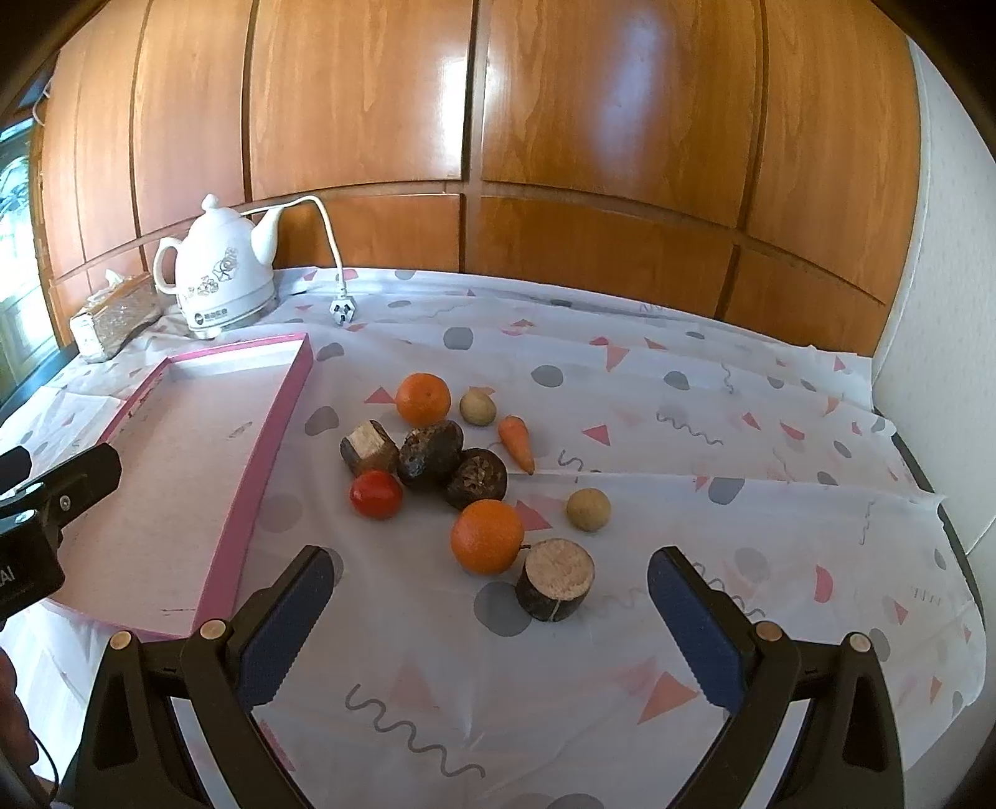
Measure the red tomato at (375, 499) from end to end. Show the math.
Physical size: about 2.8 cm
Edges: (375, 470), (375, 519)
Size in pixels = 519 - 470 = 49 px
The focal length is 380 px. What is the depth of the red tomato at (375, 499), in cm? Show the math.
Distance = focal length * physical size / size in pixels = 380 * 2.8 / 49 = 21.7 cm
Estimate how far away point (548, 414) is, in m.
0.32
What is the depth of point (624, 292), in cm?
49.2
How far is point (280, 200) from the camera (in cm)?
45.9
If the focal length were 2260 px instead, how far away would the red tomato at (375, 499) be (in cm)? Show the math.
Distance = focal length * physical size / size in pixels = 2260 * 2.8 / 49 = 129.1 cm
